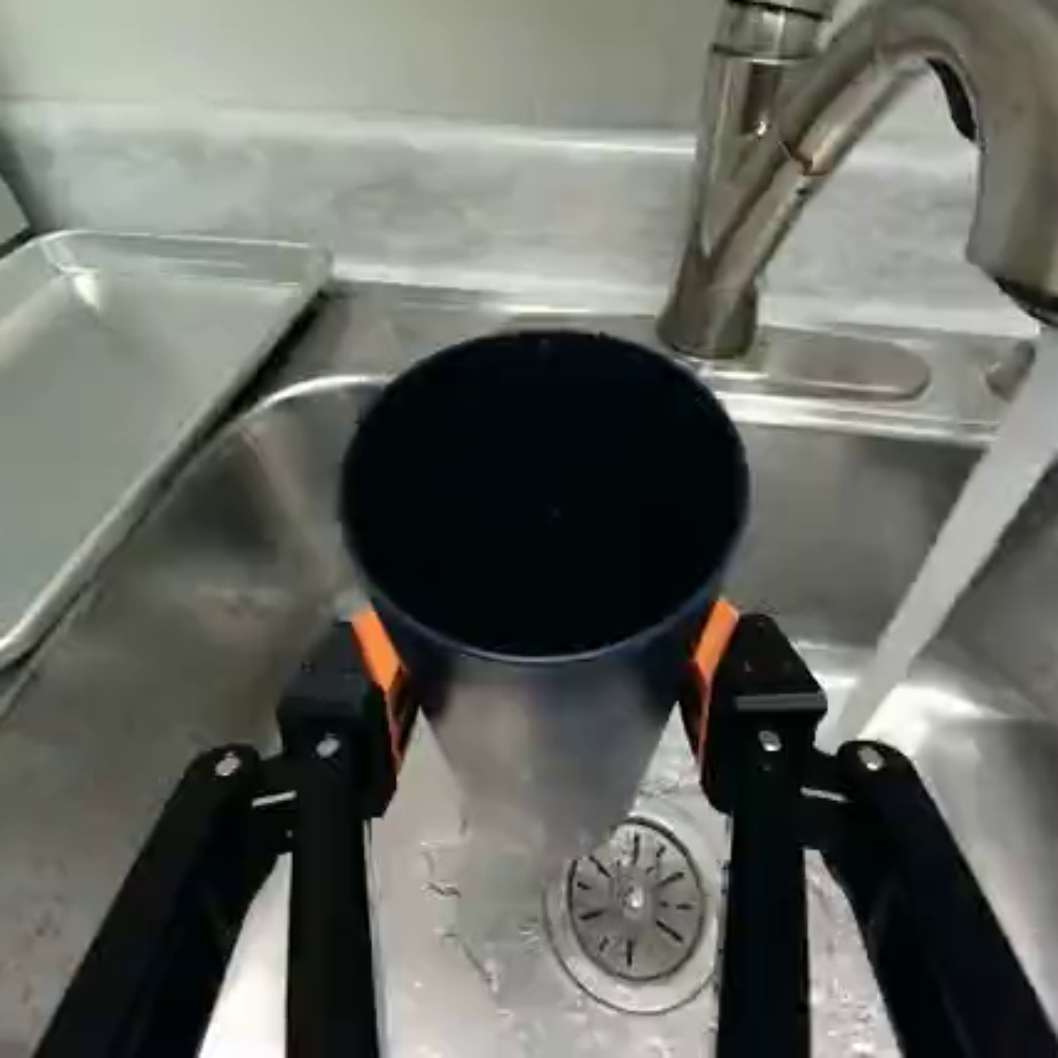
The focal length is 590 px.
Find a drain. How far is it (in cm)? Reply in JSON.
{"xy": [633, 910], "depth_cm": 36.3}
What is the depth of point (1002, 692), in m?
0.390
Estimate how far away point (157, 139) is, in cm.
39.7
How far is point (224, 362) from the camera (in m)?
0.359
